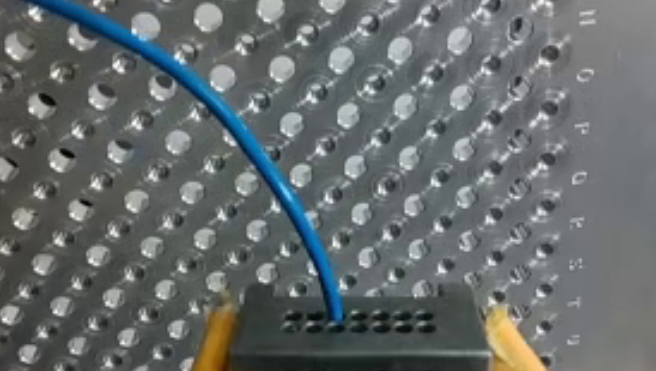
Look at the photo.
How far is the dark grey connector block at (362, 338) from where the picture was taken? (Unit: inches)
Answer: approx. 4.5 inches
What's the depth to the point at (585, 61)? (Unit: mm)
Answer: approx. 250 millimeters
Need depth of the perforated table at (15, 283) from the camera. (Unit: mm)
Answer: approx. 275 millimeters
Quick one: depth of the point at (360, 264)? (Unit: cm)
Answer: approx. 28.3 centimeters
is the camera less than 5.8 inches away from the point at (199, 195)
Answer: nope
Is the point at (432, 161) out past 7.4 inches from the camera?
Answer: yep
